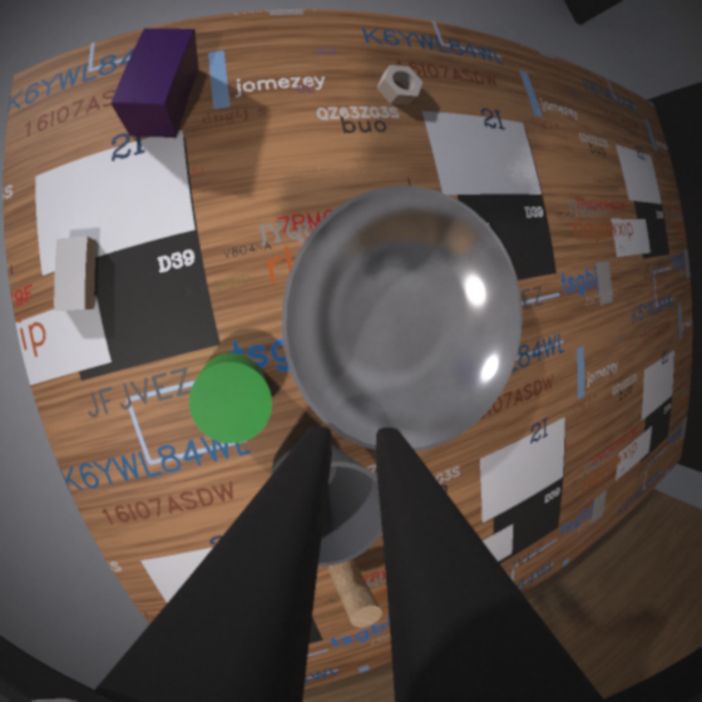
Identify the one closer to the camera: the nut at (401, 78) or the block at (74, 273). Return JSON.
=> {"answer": "block"}
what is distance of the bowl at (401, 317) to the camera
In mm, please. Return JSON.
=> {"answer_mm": 282}
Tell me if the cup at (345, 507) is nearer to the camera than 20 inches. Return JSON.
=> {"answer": true}
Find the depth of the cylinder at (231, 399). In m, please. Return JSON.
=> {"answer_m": 0.212}
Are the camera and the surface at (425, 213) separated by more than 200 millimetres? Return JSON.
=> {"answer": true}
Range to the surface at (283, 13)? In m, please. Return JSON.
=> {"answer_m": 0.221}
